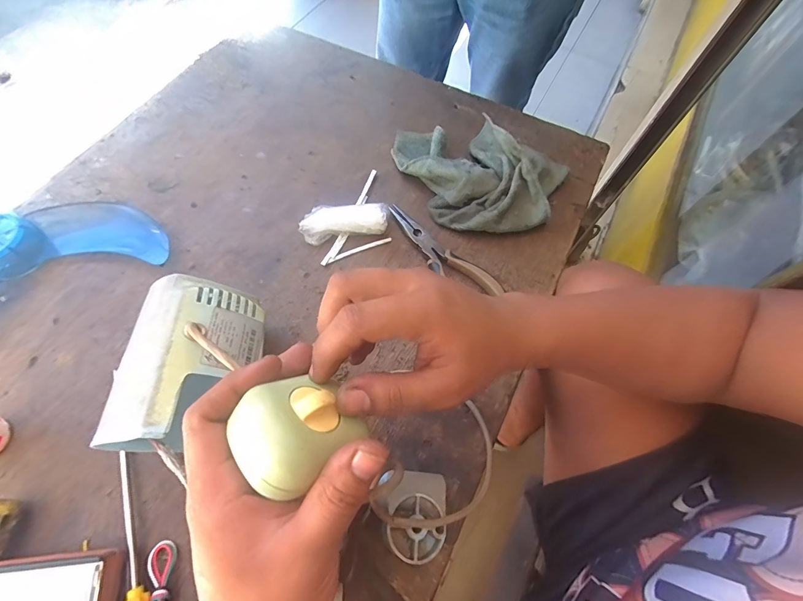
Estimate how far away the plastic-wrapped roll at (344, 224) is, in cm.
43.7
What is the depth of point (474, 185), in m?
0.441
